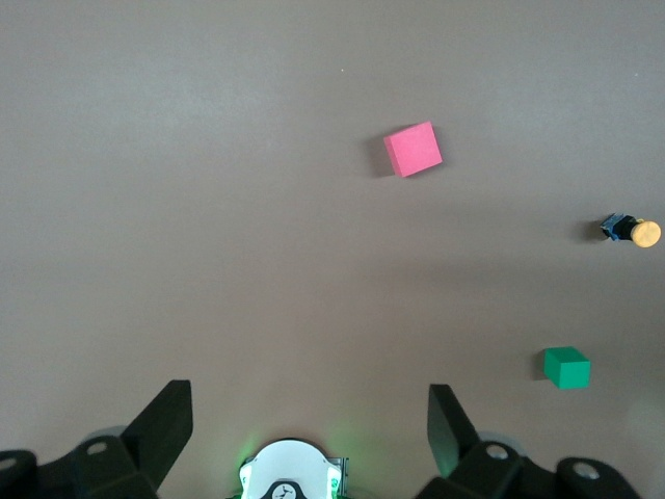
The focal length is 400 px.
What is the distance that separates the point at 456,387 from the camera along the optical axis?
28.31 inches

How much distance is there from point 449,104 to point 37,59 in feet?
1.962

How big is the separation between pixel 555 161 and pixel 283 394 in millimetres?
595

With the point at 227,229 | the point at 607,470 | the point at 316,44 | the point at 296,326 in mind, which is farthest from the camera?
the point at 296,326

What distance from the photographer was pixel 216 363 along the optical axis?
0.699 metres

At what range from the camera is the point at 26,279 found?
656 millimetres

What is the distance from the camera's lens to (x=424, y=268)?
662 mm

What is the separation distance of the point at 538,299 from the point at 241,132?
0.556 meters

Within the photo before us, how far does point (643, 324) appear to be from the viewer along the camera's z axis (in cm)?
69.4

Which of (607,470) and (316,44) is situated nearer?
(607,470)

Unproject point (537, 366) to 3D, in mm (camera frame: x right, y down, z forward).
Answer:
(359, 200, 711)

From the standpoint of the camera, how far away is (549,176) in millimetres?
626

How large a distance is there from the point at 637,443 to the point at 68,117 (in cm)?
113.1

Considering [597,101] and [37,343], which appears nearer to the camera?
[597,101]

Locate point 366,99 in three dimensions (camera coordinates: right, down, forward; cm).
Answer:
(4.5, -22.8, 59.3)

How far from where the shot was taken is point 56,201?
62.3cm

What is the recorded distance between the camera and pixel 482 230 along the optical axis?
2.121 feet

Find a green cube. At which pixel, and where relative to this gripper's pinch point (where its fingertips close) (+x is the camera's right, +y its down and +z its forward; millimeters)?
(566,366), offset (390, 122, 492)
